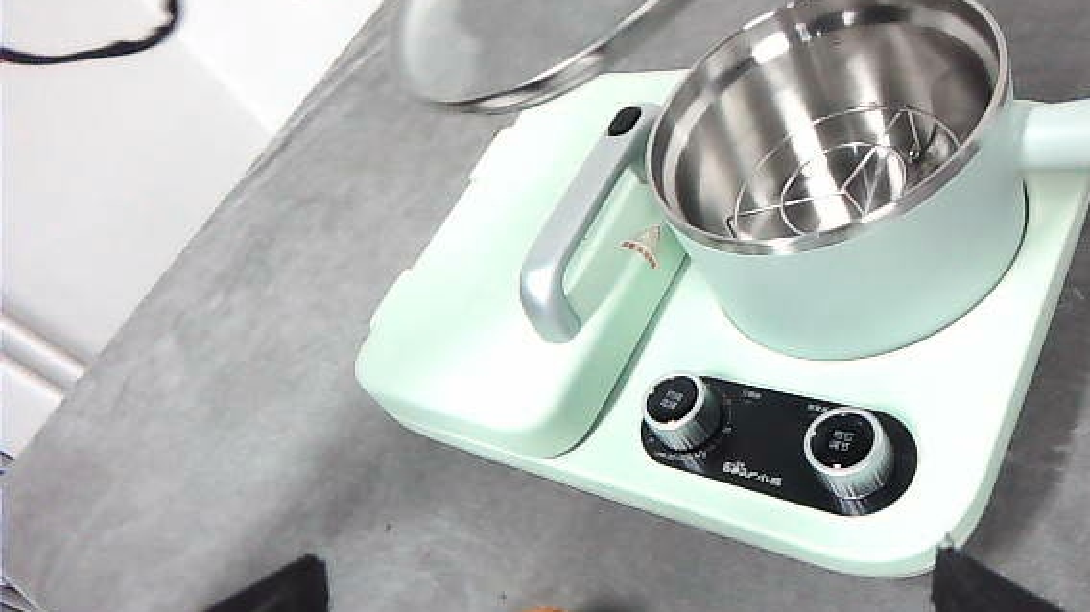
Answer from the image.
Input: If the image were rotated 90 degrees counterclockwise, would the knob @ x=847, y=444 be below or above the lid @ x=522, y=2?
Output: Above.
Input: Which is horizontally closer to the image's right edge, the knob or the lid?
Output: The knob.
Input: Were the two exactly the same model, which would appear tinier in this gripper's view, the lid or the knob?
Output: The lid.
